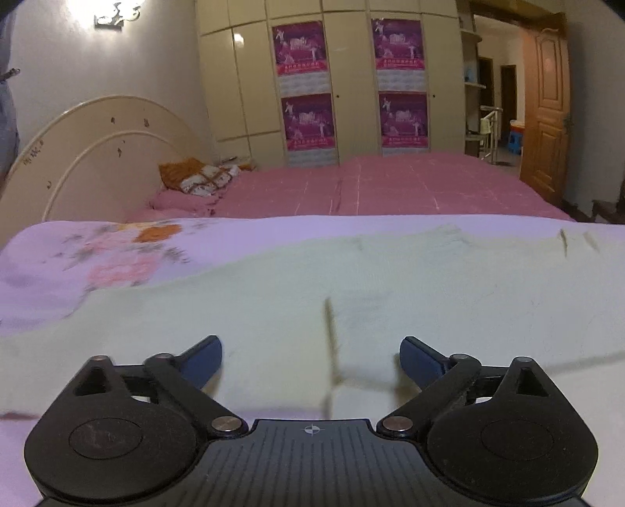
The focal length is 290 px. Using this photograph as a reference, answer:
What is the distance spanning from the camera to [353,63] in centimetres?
175.5

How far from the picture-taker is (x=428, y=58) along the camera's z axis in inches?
65.41

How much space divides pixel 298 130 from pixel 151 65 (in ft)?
4.018

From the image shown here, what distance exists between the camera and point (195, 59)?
1.641 meters

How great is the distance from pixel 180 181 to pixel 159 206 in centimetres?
23.6

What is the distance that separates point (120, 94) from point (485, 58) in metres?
6.553

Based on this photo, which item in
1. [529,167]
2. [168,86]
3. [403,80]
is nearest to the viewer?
[168,86]

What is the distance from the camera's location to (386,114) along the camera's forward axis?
1.968m

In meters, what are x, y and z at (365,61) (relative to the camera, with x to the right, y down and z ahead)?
(0.402, -1.573, 1.736)

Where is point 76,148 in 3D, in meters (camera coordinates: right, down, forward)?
(-0.914, -0.483, 0.779)

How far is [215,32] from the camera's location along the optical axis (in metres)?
1.594

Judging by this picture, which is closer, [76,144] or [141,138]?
[76,144]

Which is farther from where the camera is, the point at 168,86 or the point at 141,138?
the point at 168,86

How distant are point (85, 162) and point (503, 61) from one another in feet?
22.790

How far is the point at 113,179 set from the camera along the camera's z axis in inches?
40.25

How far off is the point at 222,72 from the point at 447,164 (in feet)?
5.805

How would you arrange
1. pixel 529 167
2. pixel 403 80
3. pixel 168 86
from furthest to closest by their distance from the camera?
pixel 529 167
pixel 403 80
pixel 168 86

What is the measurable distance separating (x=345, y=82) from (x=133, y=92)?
1.482 meters

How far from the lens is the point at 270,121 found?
2.041 metres

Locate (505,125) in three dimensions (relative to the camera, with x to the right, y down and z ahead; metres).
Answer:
(4.223, -3.185, 4.712)

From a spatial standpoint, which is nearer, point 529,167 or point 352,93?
point 352,93

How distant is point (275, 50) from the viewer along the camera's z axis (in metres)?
1.711

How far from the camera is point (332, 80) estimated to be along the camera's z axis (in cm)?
184.4
